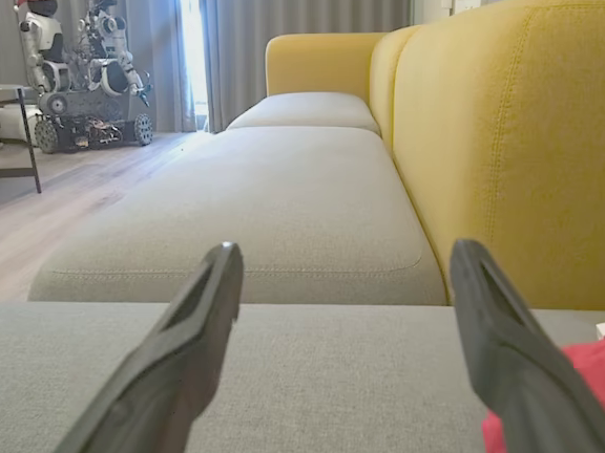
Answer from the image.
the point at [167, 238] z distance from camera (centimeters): 73
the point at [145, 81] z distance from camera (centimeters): 358
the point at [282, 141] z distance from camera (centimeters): 137
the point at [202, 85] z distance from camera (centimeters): 380
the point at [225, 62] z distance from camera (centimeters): 373
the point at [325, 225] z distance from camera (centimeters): 74
